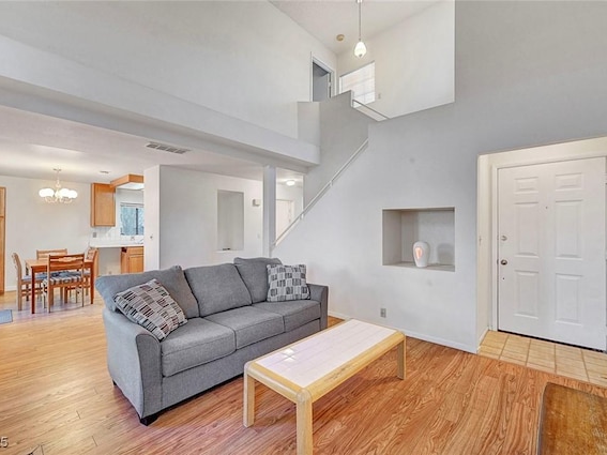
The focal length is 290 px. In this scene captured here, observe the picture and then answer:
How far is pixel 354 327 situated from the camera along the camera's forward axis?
2638 mm

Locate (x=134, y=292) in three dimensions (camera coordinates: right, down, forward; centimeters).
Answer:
(-132, 51, 223)

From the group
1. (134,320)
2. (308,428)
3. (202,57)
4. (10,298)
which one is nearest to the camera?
(308,428)

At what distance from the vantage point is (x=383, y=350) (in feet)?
7.37

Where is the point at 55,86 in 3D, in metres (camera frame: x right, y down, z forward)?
(-2.24, -1.27, 2.54)

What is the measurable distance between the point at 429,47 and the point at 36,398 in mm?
7350

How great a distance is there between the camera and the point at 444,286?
3393 millimetres

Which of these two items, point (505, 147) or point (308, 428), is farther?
point (505, 147)

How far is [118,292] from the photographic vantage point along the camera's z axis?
7.58 ft

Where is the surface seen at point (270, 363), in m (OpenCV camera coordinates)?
(-0.22, 0.89, 1.93)

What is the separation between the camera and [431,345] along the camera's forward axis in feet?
11.2

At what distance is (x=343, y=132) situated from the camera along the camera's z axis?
5444 mm

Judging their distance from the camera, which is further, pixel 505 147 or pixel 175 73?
pixel 175 73

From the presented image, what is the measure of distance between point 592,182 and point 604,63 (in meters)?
1.19

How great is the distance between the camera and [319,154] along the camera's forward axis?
5.72m

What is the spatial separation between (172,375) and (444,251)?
3.40 metres

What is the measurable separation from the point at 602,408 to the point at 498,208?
287 centimetres

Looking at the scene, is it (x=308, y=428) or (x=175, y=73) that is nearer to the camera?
(x=308, y=428)

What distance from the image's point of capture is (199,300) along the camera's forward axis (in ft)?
9.24

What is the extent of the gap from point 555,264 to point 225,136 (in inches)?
167

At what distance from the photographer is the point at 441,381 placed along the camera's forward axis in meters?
2.61

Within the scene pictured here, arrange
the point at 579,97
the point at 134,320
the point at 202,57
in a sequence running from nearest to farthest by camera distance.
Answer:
the point at 134,320 → the point at 579,97 → the point at 202,57

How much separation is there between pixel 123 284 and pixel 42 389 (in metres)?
1.05
